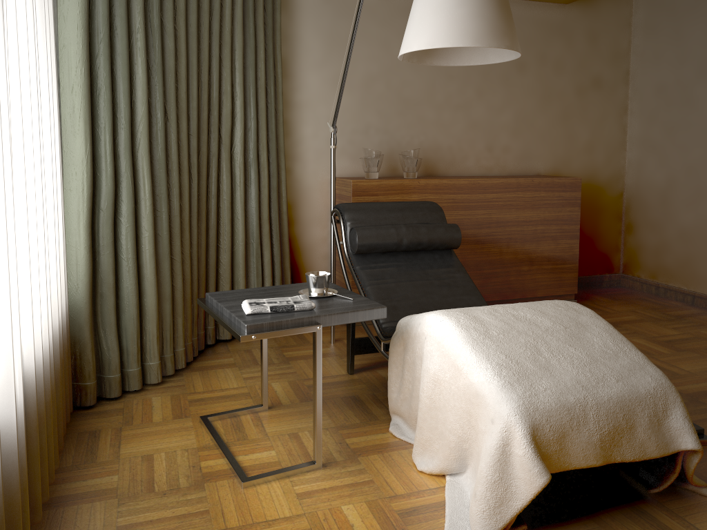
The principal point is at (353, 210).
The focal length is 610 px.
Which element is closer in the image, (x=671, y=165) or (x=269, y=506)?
(x=269, y=506)

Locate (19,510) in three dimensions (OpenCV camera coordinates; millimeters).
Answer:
(-738, 664, 1349)

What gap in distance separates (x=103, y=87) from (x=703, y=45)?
3.85 metres

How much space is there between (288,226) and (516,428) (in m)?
2.55

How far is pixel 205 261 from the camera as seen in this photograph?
3187 mm

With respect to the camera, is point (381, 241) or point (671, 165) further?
point (671, 165)

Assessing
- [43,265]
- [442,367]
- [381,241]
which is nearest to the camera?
[43,265]

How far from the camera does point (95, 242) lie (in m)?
2.53

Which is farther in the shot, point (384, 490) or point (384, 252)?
point (384, 252)

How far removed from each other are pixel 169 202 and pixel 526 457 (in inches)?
76.4

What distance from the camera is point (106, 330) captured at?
8.44 ft

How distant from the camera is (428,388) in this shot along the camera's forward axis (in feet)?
6.65

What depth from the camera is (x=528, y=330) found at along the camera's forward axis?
2.00 metres

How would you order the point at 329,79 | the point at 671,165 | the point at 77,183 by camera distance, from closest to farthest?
the point at 77,183 → the point at 329,79 → the point at 671,165

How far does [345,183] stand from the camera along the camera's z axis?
375cm

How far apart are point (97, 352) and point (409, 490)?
1.45m

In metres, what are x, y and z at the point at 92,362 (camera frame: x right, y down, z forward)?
(-1.07, 0.63, 2.50)

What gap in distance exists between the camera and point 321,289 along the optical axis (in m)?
2.29

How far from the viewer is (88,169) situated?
2423 mm

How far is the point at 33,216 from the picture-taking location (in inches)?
67.0

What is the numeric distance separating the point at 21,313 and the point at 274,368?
5.08ft

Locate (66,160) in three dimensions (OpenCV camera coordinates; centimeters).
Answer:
(-113, -20, 241)

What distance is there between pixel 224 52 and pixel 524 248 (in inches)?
90.5
